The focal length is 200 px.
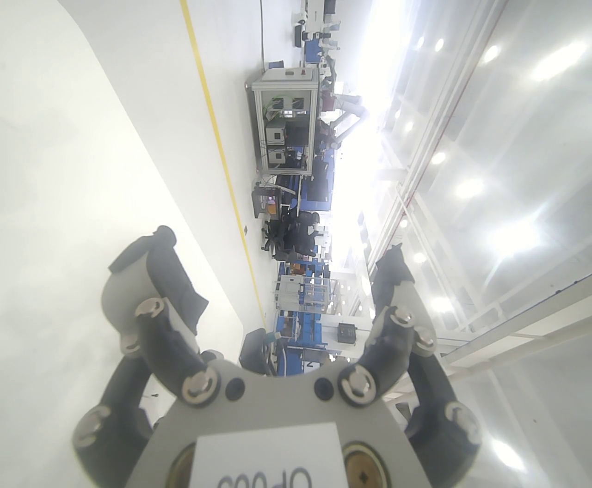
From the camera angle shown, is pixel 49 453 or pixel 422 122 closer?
pixel 49 453

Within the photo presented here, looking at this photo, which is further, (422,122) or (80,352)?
(422,122)

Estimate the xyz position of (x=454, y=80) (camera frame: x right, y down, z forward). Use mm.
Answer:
(3327, -3171, 4046)

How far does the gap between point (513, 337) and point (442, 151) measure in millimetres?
3896

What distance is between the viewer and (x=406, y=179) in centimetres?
518.6

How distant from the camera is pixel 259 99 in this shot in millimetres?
2683

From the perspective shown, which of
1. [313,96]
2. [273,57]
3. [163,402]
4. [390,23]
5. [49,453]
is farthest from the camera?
[390,23]

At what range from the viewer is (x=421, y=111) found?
494.1cm

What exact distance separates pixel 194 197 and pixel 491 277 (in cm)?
476.8

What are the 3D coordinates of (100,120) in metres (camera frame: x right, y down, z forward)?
(-0.224, -0.148, 0.251)

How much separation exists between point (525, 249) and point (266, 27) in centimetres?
502.6

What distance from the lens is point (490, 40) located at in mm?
3591

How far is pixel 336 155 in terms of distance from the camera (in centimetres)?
397.4

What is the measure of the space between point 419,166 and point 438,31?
280.3cm

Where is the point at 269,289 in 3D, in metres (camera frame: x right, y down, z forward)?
(-0.392, 1.244, 5.415)

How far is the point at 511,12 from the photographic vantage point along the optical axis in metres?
3.28

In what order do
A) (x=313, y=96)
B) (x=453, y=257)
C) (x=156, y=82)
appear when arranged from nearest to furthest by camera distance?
(x=156, y=82)
(x=313, y=96)
(x=453, y=257)

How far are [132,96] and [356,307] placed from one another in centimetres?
724.0

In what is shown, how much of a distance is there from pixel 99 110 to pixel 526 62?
5371 mm

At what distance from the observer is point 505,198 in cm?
325.1

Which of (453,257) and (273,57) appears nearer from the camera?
(273,57)

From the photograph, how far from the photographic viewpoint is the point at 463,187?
397.9cm

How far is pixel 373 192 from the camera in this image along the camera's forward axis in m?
5.73
